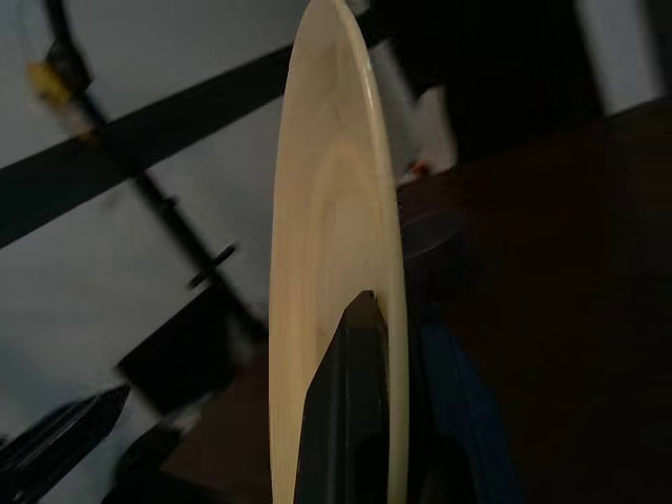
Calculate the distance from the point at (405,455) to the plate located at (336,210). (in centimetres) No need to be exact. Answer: 11
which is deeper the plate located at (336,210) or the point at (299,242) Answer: point at (299,242)
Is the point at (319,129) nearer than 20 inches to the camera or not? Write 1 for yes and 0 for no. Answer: 1
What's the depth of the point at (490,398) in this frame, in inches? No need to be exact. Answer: 3
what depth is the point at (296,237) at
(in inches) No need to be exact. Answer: 8
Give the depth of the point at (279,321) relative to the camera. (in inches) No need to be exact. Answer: 9
